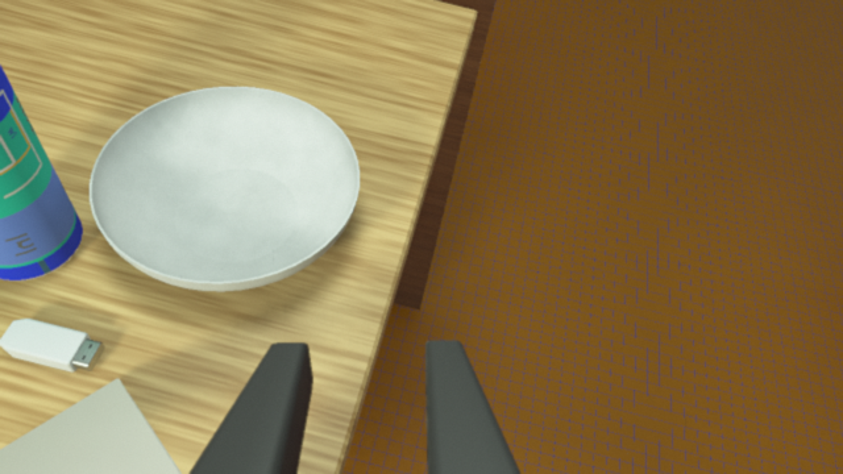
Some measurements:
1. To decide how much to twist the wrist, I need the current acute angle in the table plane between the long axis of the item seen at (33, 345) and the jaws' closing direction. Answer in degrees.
Around 13 degrees.
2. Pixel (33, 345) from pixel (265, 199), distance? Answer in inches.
Around 6 inches.
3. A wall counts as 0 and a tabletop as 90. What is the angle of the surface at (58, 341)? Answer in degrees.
Around 90 degrees.
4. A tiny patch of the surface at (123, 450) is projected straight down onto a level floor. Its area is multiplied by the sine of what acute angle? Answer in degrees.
Around 43 degrees.
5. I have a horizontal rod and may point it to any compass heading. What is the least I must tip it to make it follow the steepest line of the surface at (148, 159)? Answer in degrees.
Around 40 degrees.
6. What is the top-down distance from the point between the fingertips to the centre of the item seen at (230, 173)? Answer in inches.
Around 8 inches.
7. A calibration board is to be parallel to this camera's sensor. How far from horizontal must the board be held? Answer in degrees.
Around 37 degrees.
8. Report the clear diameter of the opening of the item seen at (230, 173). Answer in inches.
Around 5 inches.
